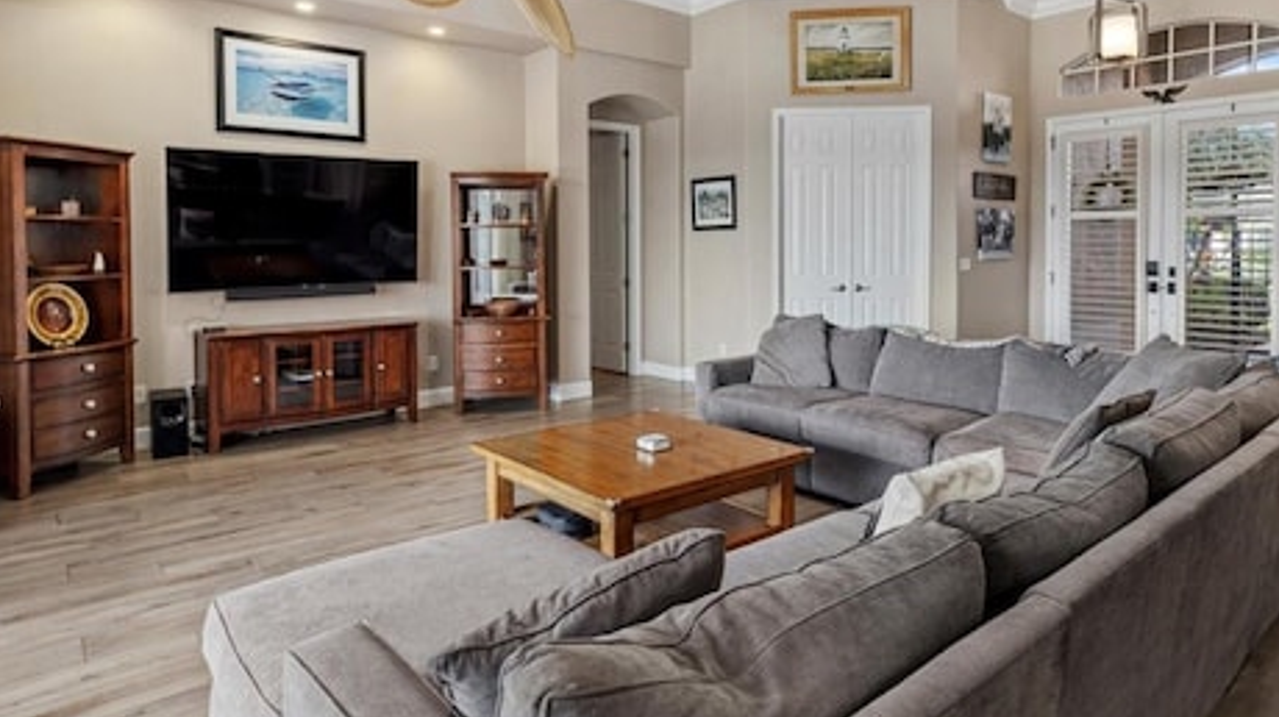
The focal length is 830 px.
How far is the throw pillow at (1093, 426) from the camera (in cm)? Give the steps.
Edges: (1045, 468), (1155, 393)
Real span: about 40.5 cm
Span in the image = sqrt((1155 - 1045)^2 + (468 - 393)^2) = 133 px
Depth = focal length * real span / span in the image = 830 * 40.5 / 133 = 252.7 cm
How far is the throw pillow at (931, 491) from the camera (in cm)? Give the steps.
Edges: (876, 509), (1005, 464)
Real span: about 31.7 cm
Span in the image = sqrt((1005 - 876)^2 + (509 - 464)^2) = 137 px
Depth = focal length * real span / span in the image = 830 * 31.7 / 137 = 192.1 cm
